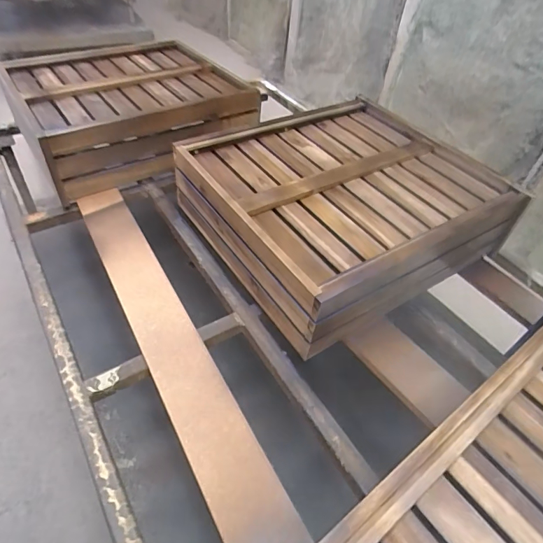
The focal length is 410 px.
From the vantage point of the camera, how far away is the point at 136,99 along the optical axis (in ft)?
3.766

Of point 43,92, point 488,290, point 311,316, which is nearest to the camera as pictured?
point 311,316

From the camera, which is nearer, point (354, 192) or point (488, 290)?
point (354, 192)

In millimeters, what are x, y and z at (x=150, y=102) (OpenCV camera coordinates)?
(-345, -481, 1145)

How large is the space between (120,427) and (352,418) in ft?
1.917

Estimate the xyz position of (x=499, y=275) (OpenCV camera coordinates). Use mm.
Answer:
(545, 9, 980)

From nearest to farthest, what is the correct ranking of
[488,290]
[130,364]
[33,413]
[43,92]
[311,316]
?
[311,316] < [130,364] < [488,290] < [43,92] < [33,413]

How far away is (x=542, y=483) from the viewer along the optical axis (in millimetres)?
478

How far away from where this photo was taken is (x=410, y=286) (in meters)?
0.802

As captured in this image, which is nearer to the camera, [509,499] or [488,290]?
[509,499]

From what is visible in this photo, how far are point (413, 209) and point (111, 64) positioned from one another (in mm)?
1101

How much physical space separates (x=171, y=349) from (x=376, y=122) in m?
0.812

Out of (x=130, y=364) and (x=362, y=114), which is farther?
(x=362, y=114)

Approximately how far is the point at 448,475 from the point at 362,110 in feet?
3.218

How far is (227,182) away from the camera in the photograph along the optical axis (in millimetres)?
863

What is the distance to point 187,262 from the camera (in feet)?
4.331

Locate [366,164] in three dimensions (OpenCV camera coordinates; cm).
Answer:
(21.3, -24.2, 91.4)

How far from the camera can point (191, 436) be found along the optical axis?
0.628m

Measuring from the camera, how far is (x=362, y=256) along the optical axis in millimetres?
726

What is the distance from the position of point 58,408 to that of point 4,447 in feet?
0.631

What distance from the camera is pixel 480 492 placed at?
45.9cm

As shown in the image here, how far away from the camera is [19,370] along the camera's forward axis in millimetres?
1561

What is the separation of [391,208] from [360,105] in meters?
0.473
